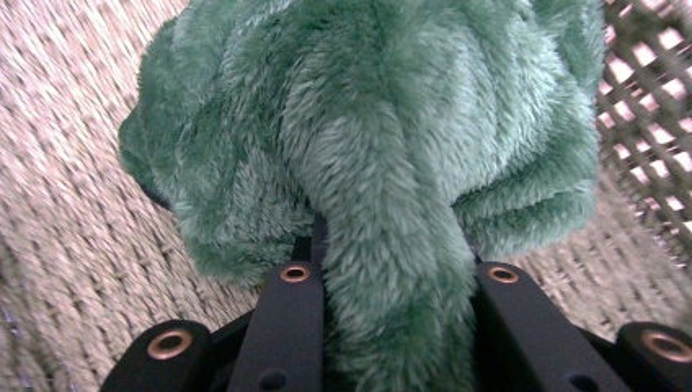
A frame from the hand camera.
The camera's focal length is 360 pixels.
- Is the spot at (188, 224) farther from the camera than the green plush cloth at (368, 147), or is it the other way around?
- The spot at (188, 224)
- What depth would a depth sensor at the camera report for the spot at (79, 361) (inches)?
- Roughly 6 inches
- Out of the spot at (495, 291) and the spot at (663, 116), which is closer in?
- The spot at (495, 291)
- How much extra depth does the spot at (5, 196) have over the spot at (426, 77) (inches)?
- Roughly 3 inches
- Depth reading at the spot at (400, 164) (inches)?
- Roughly 3 inches
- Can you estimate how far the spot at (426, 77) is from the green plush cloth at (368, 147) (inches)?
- Roughly 1 inch
